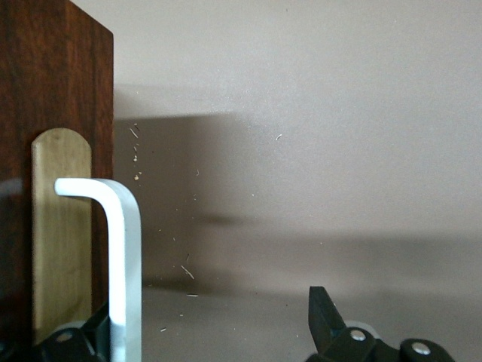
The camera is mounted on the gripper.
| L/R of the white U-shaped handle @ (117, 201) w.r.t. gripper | Left |
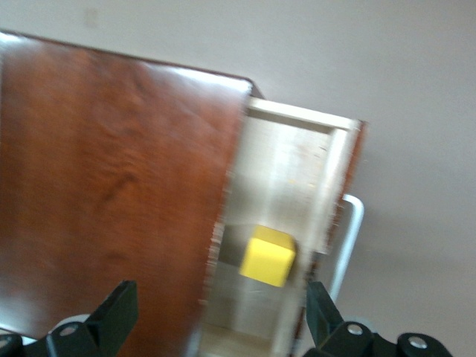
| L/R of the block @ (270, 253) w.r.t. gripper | Right |
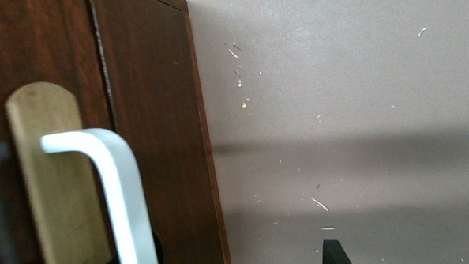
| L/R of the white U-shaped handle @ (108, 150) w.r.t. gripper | Left |
